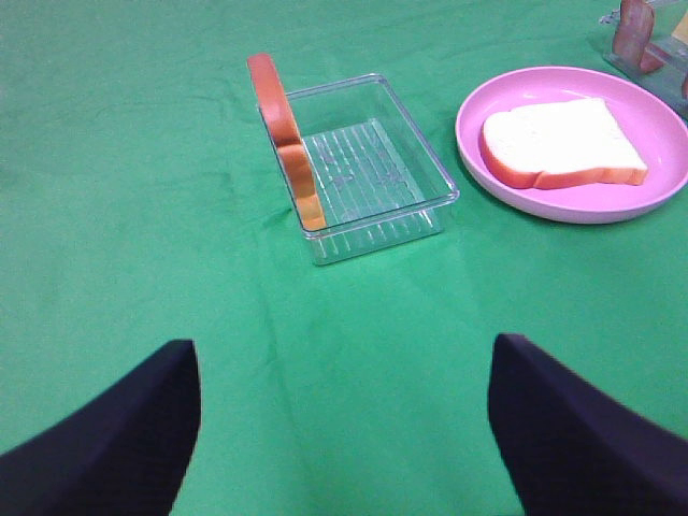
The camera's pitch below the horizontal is 52°.
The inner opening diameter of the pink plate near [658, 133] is 7.8 inches.
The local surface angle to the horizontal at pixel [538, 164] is 3°.
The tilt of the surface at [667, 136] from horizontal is 57°.
